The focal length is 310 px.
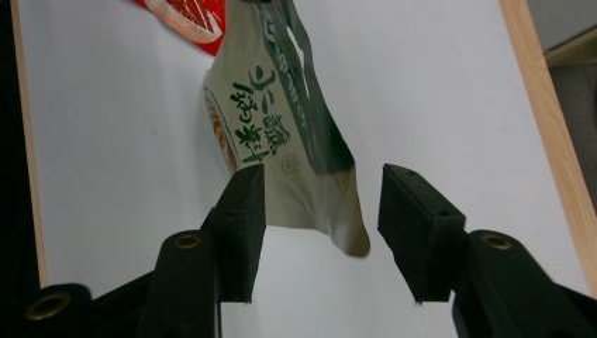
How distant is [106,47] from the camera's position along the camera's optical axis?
0.236m

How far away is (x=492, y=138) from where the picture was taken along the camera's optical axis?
13.36 inches

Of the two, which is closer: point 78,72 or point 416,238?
point 416,238

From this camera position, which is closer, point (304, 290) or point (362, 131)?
point (304, 290)

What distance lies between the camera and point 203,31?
0.809 ft

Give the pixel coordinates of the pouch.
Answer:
[282,133]

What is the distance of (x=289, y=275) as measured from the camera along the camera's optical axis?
0.245m

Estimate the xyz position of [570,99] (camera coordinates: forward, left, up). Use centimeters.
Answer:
(135.2, -121.5, 30.9)

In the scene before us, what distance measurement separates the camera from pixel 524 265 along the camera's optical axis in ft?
0.202

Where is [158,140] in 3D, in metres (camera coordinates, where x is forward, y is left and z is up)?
(0.235, 0.107, 0.022)

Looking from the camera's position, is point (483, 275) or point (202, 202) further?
point (202, 202)

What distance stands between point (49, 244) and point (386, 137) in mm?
281

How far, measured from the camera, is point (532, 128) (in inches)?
14.22

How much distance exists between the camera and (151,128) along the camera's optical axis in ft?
0.770

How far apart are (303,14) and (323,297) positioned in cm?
26.0

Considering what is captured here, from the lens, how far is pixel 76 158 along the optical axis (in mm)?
216

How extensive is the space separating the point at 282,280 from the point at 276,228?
1.61 inches

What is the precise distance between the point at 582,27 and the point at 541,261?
1.252m
